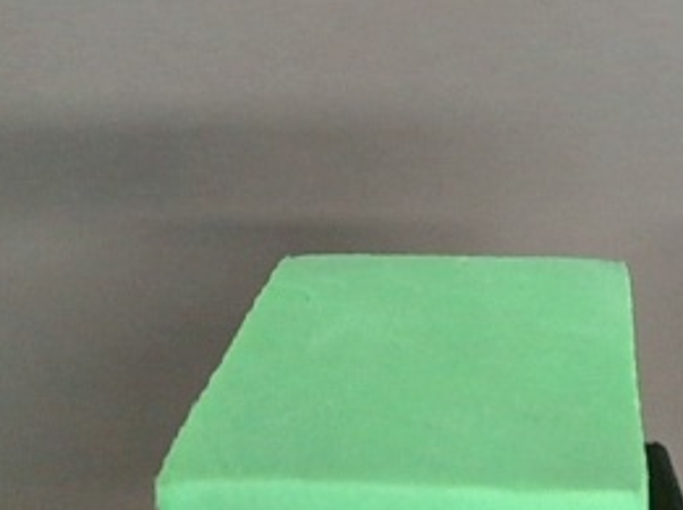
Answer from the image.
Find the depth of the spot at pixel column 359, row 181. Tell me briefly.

Depth: 31.2 cm.

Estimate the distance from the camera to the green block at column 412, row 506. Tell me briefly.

Estimated at 12.4 cm.

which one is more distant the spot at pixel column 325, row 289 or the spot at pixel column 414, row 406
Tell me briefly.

I'd go with the spot at pixel column 325, row 289.

